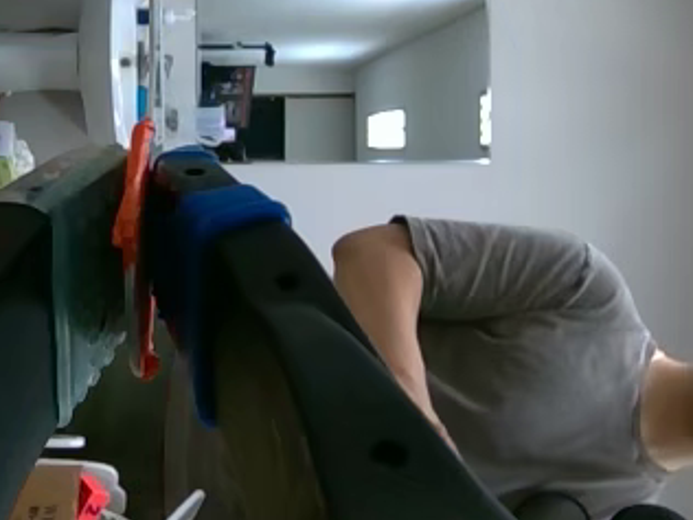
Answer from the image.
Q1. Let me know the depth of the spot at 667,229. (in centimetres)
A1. About 271.1 centimetres from the camera.

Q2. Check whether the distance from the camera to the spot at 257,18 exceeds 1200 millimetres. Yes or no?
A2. yes

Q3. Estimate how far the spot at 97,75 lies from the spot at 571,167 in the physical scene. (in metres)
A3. roughly 1.421 metres

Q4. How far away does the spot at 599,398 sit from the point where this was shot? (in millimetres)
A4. Approximately 1019 millimetres.

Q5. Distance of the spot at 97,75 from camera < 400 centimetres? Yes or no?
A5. yes

